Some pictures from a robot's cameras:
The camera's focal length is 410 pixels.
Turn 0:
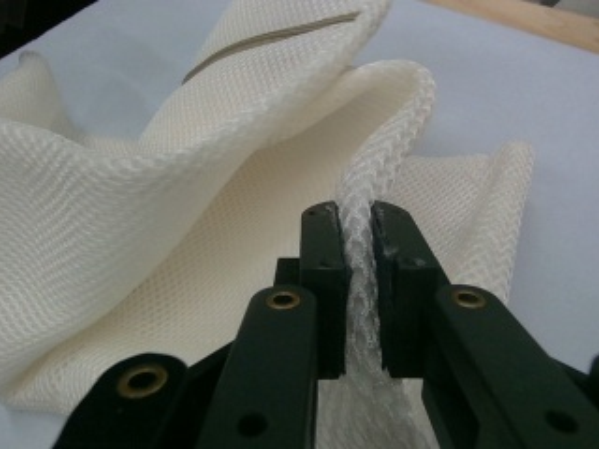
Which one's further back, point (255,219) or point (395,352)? Point (255,219)
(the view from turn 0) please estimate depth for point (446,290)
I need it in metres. 0.073 metres
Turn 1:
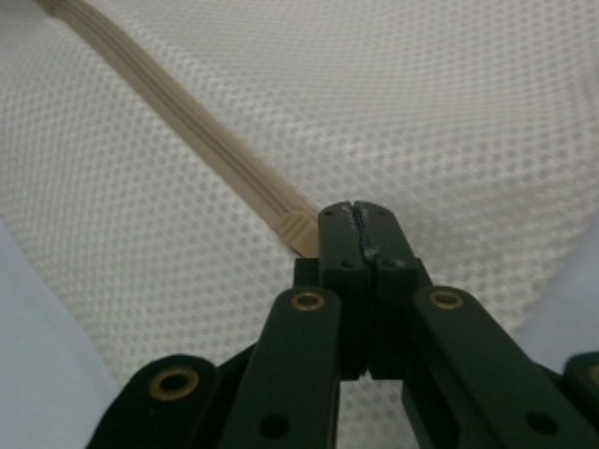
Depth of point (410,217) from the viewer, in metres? 0.104 metres
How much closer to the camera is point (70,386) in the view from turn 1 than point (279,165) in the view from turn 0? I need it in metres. 0.063 metres
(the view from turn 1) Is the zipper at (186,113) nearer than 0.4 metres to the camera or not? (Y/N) Y
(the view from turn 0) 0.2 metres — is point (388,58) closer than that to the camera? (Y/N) N
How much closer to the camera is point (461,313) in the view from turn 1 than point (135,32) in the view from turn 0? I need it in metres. 0.372 metres
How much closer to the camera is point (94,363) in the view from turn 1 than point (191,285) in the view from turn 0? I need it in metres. 0.053 metres
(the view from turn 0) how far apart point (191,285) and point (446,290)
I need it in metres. 0.159 metres
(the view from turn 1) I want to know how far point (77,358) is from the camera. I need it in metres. 0.157 metres
